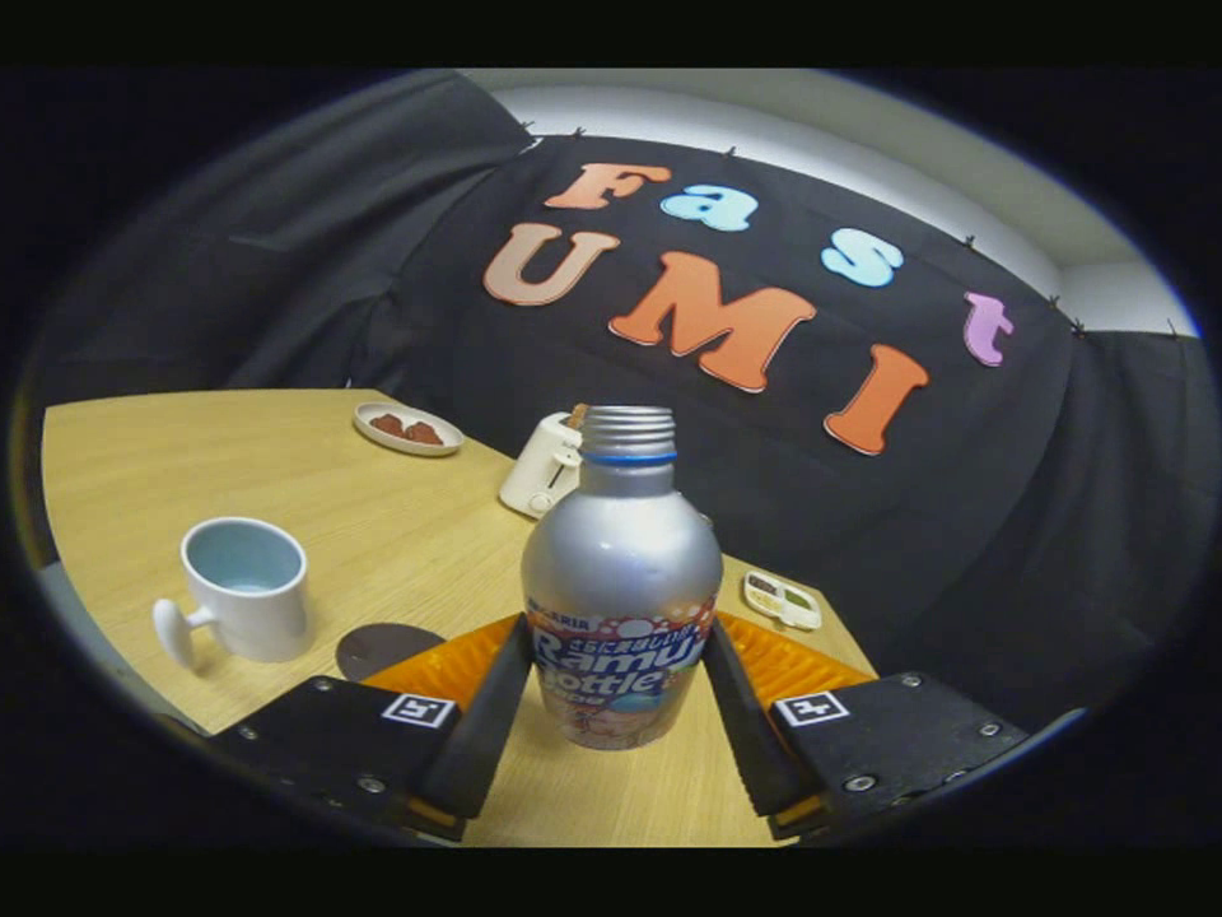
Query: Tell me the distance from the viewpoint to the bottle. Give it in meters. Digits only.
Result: 0.106
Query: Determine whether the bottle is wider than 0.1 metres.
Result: no
